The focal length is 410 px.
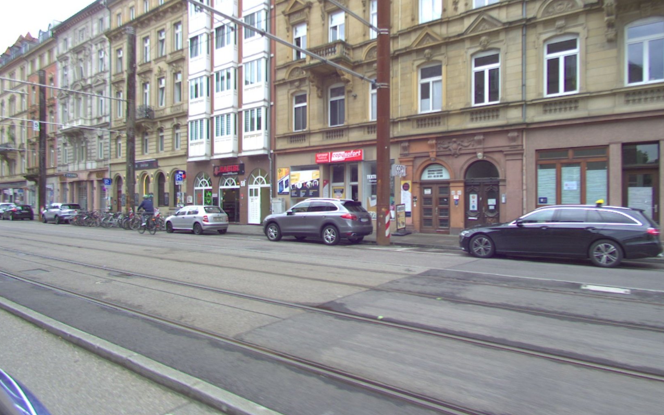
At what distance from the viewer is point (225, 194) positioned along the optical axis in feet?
102

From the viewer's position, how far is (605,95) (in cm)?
1367

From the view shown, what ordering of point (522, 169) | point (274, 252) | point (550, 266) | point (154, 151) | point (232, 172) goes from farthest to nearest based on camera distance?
point (154, 151)
point (232, 172)
point (522, 169)
point (274, 252)
point (550, 266)

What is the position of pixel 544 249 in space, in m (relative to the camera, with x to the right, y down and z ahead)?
(5.43, 1.04, 10.19)

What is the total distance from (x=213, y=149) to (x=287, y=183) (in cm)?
727

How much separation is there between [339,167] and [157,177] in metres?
17.2

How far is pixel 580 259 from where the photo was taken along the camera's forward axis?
32.3ft

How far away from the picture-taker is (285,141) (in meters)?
23.2

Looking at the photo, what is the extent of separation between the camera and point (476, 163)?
16590 millimetres

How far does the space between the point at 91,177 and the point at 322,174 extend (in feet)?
90.7

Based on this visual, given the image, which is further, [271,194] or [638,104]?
[271,194]

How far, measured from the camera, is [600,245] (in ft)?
30.9

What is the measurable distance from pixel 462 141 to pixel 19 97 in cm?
5644

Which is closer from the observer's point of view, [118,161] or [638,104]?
[638,104]

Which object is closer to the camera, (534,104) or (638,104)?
(638,104)

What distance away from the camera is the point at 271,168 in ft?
77.7

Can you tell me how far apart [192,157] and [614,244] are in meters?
25.0

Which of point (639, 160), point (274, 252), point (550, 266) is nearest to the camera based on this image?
point (550, 266)

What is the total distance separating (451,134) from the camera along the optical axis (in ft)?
54.8

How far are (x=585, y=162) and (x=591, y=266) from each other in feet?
19.1

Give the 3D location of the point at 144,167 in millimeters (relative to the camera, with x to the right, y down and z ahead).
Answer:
(-14741, -3036, 32694)

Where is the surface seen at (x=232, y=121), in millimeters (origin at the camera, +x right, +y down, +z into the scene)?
(-6150, -5159, 25364)

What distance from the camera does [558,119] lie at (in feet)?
47.5
